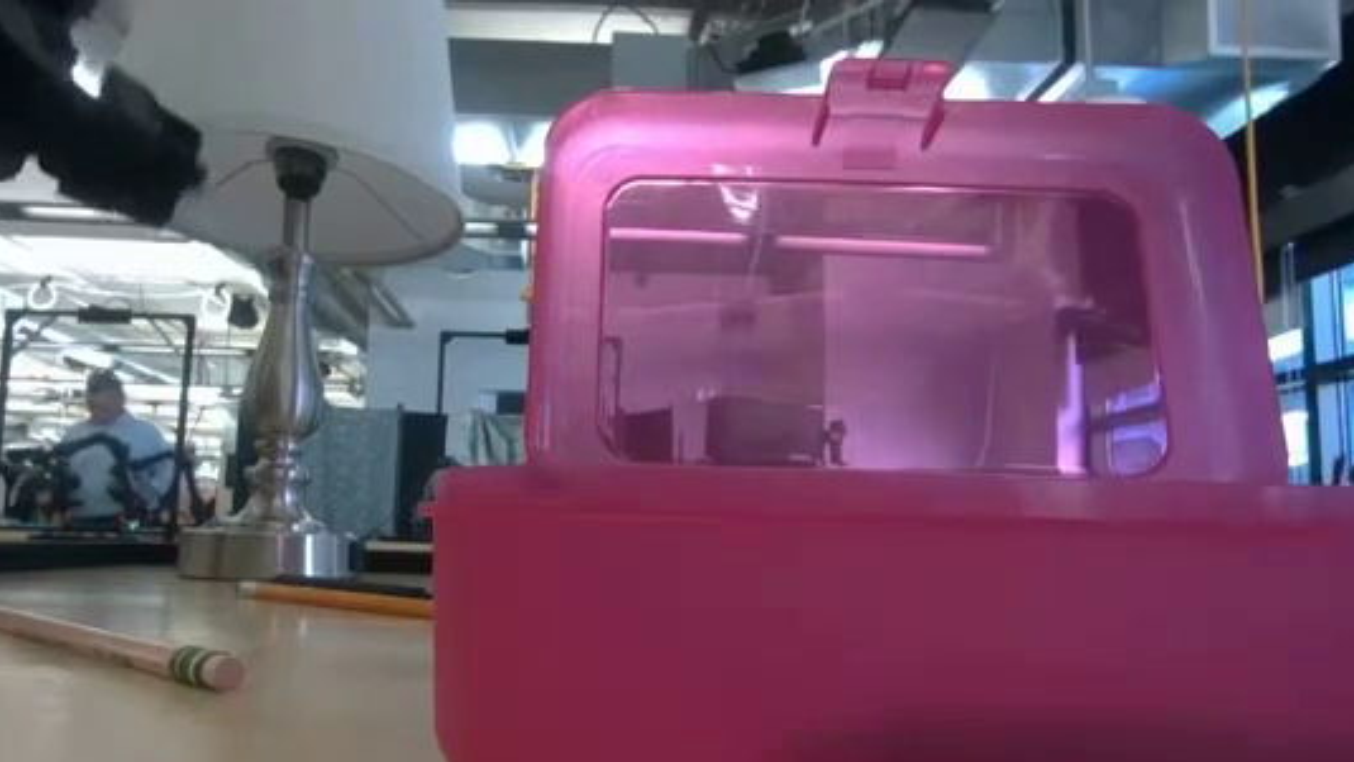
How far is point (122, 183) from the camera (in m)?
0.335
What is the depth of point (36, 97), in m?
0.294
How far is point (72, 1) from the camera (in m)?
0.346
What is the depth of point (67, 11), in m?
0.348
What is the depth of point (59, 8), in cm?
34.5
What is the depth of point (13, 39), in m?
0.292
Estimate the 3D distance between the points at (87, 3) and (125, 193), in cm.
9.1
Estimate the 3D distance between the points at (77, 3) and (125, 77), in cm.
3.6
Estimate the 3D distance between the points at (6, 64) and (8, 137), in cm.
2.7
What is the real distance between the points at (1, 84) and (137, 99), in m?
0.061
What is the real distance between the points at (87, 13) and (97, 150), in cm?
11.6
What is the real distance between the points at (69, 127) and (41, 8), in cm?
9.1
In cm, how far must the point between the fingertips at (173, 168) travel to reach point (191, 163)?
1.5
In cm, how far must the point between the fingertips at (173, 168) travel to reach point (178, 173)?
1.6
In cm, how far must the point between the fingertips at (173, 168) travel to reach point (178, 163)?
1.7
